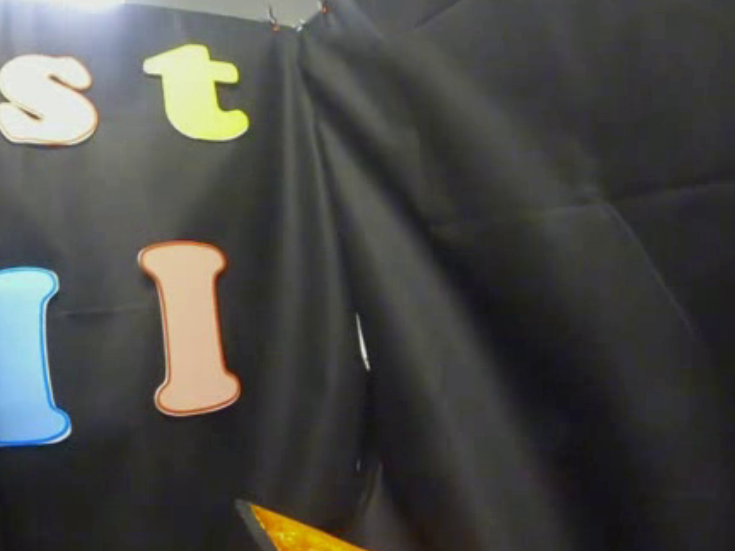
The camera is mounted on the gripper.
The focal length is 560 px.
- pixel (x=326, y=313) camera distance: 0.999 meters.
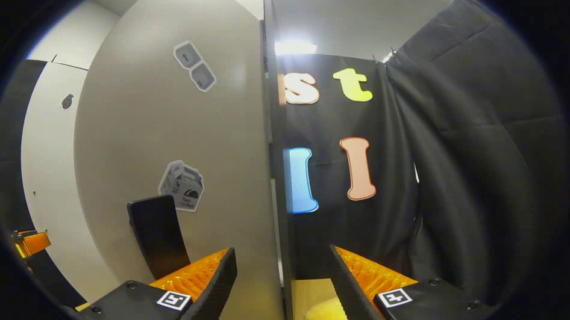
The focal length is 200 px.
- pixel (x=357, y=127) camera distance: 0.865 meters.
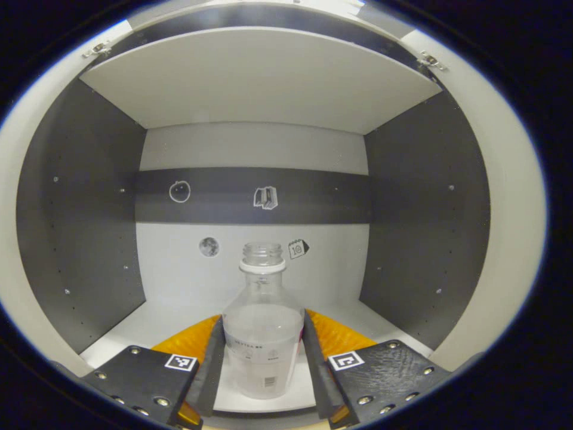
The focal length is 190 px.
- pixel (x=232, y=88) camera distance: 0.241 meters.
